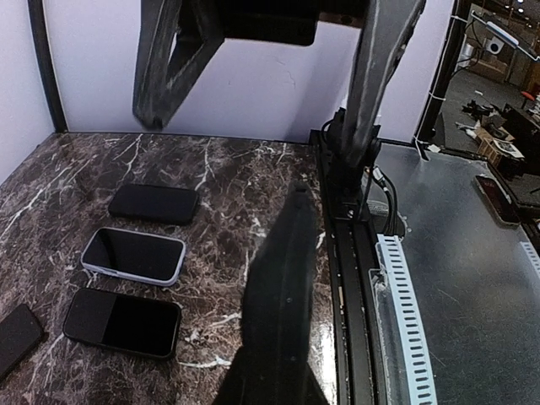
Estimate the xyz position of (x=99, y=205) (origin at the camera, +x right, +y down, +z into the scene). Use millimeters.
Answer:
(-288, 3, 456)

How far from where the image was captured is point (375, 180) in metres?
0.53

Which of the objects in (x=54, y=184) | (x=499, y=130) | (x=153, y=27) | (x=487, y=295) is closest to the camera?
(x=153, y=27)

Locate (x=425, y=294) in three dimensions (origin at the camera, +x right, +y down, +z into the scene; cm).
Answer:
(23.7, 13.2, 36.4)

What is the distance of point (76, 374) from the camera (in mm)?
248

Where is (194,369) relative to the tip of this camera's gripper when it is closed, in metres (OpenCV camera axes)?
(-0.079, 0.129, 0.187)

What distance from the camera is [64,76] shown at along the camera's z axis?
2.021ft

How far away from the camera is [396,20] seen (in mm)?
70

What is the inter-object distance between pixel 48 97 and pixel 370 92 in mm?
884

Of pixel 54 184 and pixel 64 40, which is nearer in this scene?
pixel 54 184

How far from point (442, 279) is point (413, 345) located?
134 millimetres

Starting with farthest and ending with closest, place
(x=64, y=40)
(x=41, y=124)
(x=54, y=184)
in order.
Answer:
(x=41, y=124), (x=64, y=40), (x=54, y=184)

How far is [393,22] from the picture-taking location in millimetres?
70

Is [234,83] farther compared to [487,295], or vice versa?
[234,83]

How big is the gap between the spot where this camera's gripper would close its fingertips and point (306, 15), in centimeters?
14.9

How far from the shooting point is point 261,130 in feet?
2.33

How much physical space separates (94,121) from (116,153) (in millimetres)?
248

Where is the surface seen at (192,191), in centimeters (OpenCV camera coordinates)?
(-12.0, -2.0, 48.2)

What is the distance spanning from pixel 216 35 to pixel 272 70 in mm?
520

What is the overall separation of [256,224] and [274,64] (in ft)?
1.21

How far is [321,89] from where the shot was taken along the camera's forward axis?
0.62m

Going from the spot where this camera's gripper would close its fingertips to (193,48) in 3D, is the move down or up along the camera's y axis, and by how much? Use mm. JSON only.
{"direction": "up", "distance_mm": 126}

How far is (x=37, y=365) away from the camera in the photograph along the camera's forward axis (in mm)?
241

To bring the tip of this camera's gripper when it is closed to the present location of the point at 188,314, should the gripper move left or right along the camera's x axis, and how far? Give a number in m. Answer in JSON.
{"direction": "left", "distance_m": 0.094}

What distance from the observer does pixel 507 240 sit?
0.45 meters

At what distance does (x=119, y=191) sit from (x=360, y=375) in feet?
1.54
